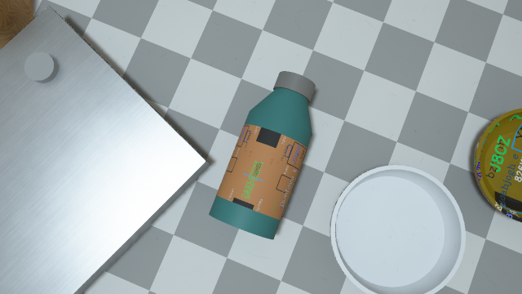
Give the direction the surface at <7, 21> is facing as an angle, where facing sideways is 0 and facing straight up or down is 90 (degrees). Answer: 0
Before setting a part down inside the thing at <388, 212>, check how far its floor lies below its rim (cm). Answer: 1.9
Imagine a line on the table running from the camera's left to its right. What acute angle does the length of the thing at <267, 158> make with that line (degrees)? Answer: 69
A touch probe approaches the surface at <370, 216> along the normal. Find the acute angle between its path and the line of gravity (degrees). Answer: 0
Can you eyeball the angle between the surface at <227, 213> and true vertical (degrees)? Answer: 64
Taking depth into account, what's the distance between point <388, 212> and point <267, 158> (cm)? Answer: 11.3
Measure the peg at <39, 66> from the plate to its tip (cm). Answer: 0.7
